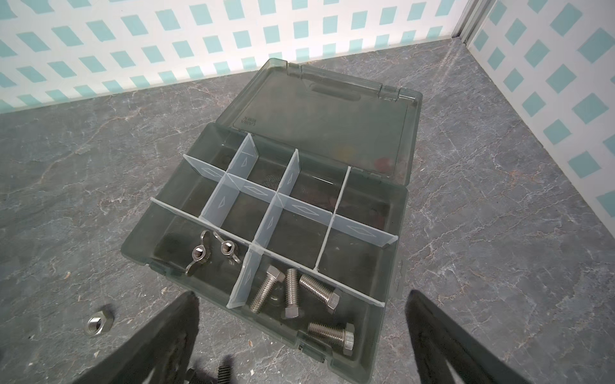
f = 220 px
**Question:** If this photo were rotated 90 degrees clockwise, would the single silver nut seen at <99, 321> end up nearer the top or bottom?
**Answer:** top

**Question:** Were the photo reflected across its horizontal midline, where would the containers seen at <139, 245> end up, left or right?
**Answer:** left

